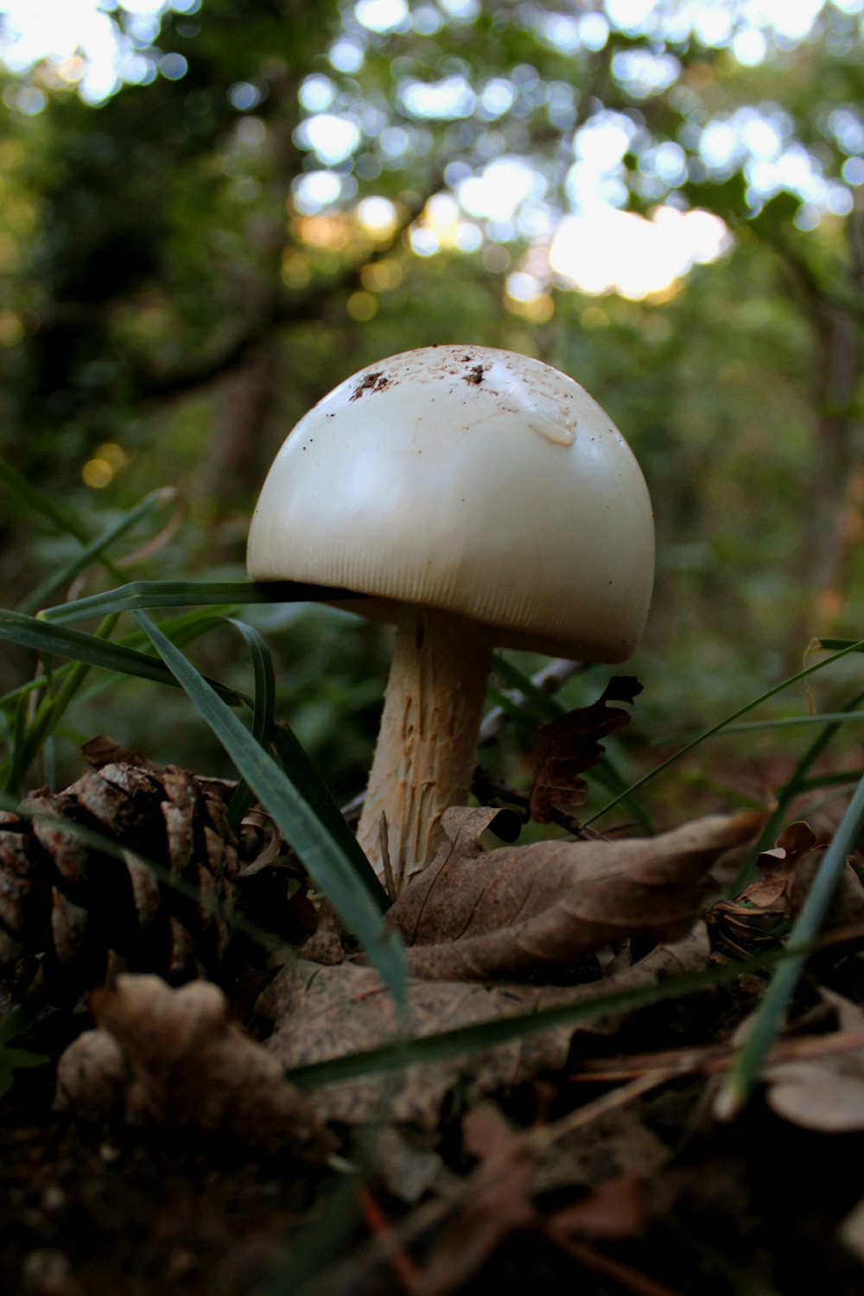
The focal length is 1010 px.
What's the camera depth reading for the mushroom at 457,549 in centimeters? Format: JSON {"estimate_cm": 17.7}
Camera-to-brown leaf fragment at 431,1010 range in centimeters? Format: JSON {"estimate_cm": 14.4}
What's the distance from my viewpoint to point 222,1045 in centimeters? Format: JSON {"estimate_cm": 12.4}
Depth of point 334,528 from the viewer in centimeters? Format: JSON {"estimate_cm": 18.5}
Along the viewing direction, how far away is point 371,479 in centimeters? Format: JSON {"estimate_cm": 18.3}
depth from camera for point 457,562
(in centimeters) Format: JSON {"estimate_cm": 17.7}
